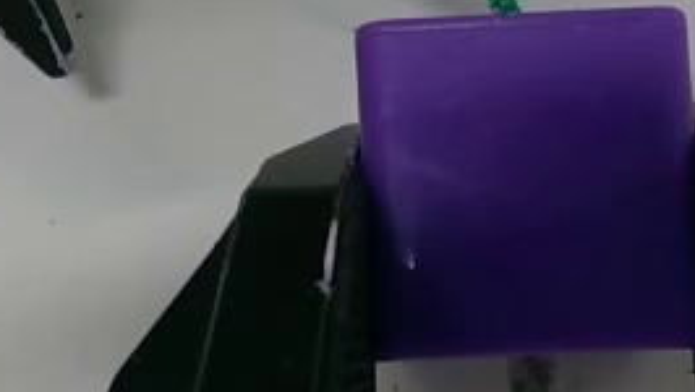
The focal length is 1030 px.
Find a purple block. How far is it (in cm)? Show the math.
Pixel: (523, 139)
Edge pixels: (521, 16), (538, 351)
Apparent span = sqrt((538 - 521)^2 + (351 - 16)^2) = 335 px
Physical span: about 2.7 cm
Depth = focal length * physical span / apparent span = 1030 * 2.7 / 335 = 8.3 cm
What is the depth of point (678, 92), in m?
0.084
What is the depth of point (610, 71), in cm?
8.3
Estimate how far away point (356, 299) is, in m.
0.076
